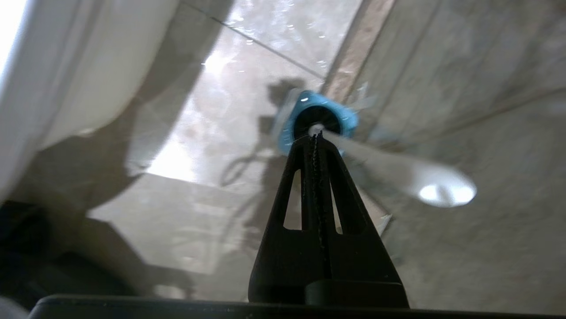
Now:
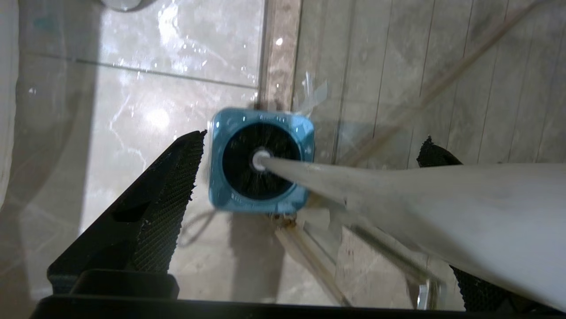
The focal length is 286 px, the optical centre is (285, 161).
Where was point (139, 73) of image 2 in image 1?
[248, 40]
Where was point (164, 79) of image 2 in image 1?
[263, 50]
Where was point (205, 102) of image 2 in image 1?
[285, 75]
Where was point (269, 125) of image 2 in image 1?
[329, 110]
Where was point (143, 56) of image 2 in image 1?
[255, 28]
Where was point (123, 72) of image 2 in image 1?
[238, 35]
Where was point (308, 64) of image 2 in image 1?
[369, 75]
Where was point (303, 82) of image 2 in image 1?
[361, 88]
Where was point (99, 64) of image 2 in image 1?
[224, 24]
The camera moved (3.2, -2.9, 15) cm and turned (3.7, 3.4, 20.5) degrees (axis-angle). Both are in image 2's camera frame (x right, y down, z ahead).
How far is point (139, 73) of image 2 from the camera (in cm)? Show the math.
In image 1: (248, 40)
Lens distortion: small
With the camera's turn undone = (248, 40) rotated by (-3.7, -3.4, -20.5) degrees = (195, 83)
Shift in x = 195 - 139 = 56 px
Pixels from centre = 195 - 285 = -90 px
Depth = (focal length * move right - pixels from centre * move ahead) / shift = (286 * 3.2 - (-90) * 15) / 56 = (915.2 - (-1350)) / 56 = 2265.2 / 56 = 40.4 cm
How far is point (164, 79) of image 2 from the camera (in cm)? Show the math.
In image 1: (263, 50)
Lens distortion: small
With the camera's turn undone = (263, 50) rotated by (-3.7, -3.4, -20.5) degrees = (213, 87)
Shift in x = 213 - 164 = 49 px
Pixels from centre = 213 - 285 = -72 px
Depth = (focal length * move right - pixels from centre * move ahead) / shift = (286 * 3.2 - (-72) * 15) / 49 = (915.2 - (-1080)) / 49 = 1995.2 / 49 = 40.7 cm
